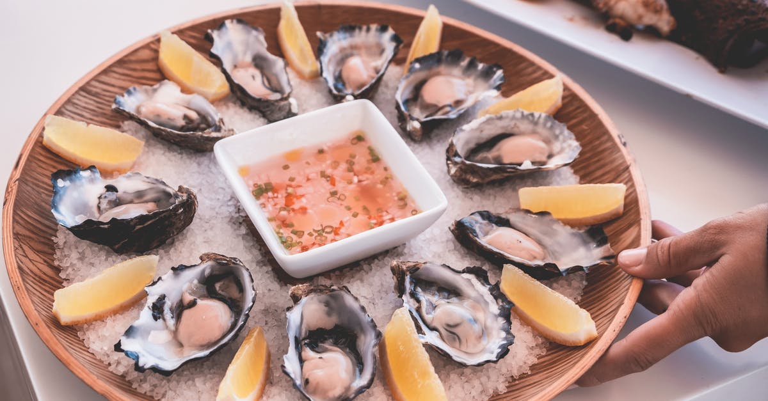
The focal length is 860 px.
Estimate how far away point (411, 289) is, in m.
0.400
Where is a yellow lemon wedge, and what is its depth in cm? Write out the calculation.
Pixel: (576, 202)
Opposite edges: (520, 201), (623, 203)
Apparent size = √((623 - 520)² + (203 - 201)²) = 103 px
Real size ≈ 5.2 cm
Depth = focal length · real size / apparent size = 860 · 5.2 / 103 = 43.4 cm
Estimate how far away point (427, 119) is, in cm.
47.0
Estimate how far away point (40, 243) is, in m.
0.412
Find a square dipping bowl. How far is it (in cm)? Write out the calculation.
Pixel: (319, 137)
Opposite edges: (214, 151), (444, 208)
Apparent size = √((444 - 214)² + (208 - 151)²) = 237 px
Real size ≈ 12.2 cm
Depth = focal length · real size / apparent size = 860 · 12.2 / 237 = 44.3 cm
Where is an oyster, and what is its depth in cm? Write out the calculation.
Pixel: (534, 243)
Opposite edges: (450, 229), (614, 255)
Apparent size = √((614 - 450)² + (255 - 229)²) = 166 px
Real size ≈ 8.2 cm
Depth = focal length · real size / apparent size = 860 · 8.2 / 166 = 42.5 cm
